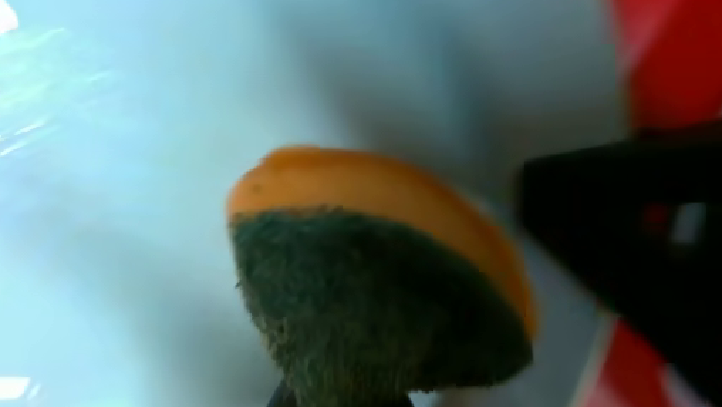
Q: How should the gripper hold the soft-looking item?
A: Grip it gently by its sides, so that it isn't squashed more than needed.
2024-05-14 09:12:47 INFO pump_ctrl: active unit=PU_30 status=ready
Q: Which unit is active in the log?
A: PU_30
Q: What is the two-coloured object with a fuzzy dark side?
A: It looks like a sponge with a rough scouring layer.
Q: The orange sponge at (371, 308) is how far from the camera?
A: approx. 69 mm
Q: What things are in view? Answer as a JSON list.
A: ["orange and dark green sponge-like object", "pale blue-white surface", "black object at the right", "red area at the right"]
